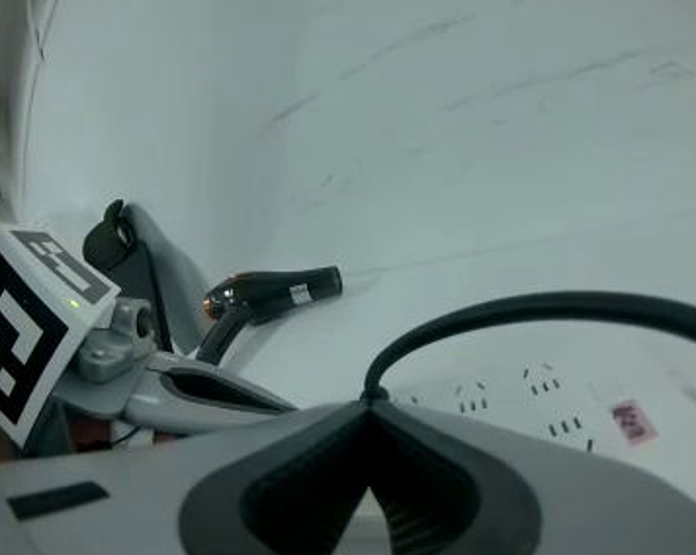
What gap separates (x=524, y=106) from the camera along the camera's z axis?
0.289 m

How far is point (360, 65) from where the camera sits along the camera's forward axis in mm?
357

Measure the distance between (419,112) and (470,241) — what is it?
0.635 feet

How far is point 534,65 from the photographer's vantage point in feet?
0.855

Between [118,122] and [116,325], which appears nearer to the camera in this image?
[116,325]

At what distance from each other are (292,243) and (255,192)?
0.123 m

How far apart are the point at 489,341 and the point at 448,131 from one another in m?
0.274

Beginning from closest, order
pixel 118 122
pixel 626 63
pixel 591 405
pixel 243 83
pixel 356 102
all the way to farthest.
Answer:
pixel 591 405 → pixel 626 63 → pixel 356 102 → pixel 243 83 → pixel 118 122

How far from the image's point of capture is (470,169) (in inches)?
13.99

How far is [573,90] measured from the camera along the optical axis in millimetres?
252

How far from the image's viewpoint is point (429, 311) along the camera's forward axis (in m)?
0.315

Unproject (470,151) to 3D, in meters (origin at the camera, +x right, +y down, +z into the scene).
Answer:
(0.157, -0.165, 0.345)

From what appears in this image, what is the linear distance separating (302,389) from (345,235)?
28.3 centimetres

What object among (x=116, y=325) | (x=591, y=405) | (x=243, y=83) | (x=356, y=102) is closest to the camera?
(x=591, y=405)

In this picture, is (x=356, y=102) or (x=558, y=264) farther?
(x=356, y=102)

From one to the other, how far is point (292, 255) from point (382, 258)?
19.0 centimetres

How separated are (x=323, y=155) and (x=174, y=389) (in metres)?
0.399

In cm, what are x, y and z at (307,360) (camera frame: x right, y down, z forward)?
(-4.6, 9.3, 32.8)

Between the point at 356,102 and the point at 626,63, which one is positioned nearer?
the point at 626,63

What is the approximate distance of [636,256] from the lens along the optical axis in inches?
8.73

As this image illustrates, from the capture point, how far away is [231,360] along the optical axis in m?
0.403

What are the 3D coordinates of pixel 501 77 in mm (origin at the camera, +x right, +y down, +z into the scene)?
(183, -244, 286)

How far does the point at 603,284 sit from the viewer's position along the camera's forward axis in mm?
218
